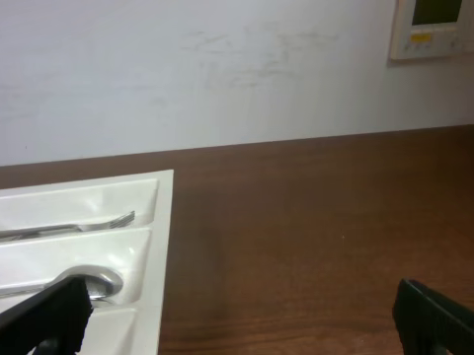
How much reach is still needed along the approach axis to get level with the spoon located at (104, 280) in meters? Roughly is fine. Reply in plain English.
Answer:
0.18m ahead.
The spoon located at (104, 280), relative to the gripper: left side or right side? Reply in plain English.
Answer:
Left, I think.
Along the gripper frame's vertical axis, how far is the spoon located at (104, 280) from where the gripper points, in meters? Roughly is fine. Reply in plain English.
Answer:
It's 0.16m down in the gripper's frame.
